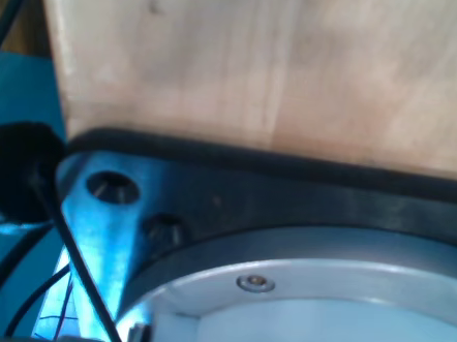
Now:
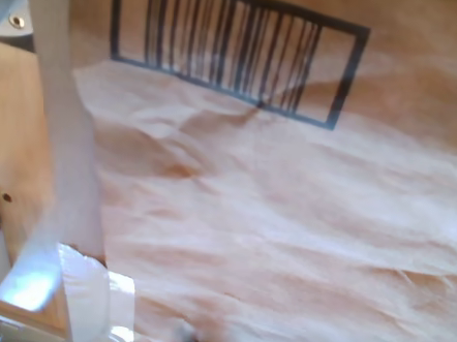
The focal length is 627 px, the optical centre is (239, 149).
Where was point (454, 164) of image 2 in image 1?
out of view
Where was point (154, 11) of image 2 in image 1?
out of view
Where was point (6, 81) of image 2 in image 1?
out of view
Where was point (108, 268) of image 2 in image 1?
out of view
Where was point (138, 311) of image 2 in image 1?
out of view
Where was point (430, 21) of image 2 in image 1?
out of view
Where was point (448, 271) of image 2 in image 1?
out of view
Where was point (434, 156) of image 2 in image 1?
out of view
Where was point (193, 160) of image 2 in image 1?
out of view
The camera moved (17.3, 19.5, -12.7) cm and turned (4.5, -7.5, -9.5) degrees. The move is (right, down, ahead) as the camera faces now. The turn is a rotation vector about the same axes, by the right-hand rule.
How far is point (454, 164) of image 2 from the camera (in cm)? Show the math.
Match in image 1: out of view, so can't triangulate
Depth by eye ≈ 20.1 cm
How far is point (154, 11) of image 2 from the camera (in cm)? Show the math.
Match in image 1: out of view, so can't triangulate
Depth by eye ≈ 18.9 cm
